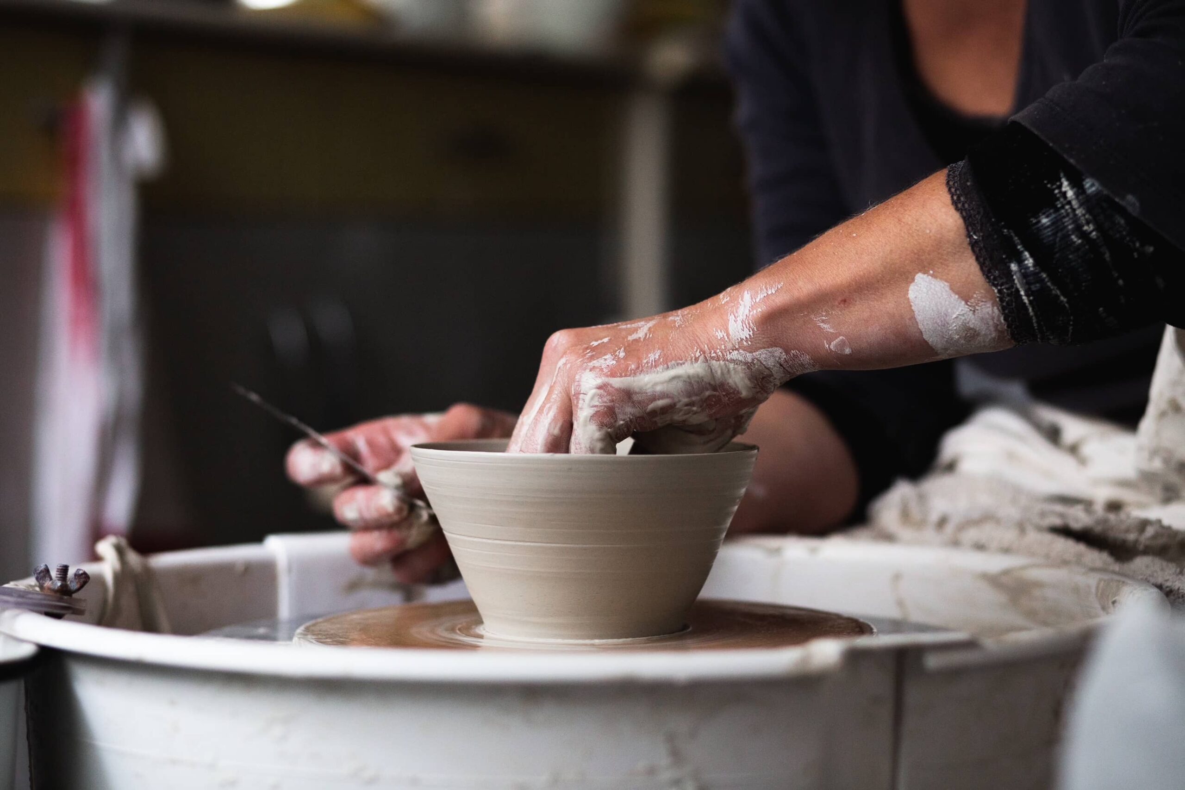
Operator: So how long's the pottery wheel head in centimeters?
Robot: 28.9
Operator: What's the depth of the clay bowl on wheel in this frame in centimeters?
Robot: 78.9
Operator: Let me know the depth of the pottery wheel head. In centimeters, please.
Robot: 83.8
